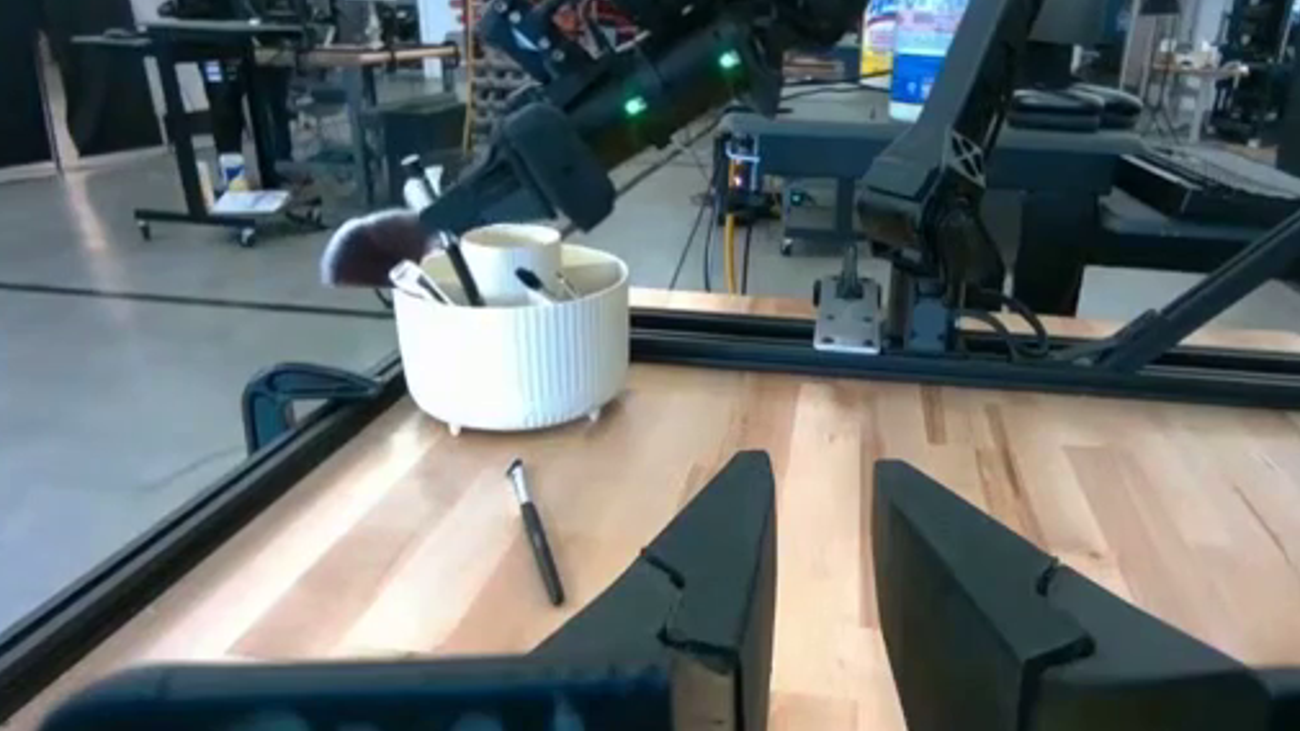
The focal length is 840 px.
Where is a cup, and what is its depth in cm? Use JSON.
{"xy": [505, 248], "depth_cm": 50.5}
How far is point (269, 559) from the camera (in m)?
0.402
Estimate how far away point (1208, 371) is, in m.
0.615
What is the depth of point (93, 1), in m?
4.513
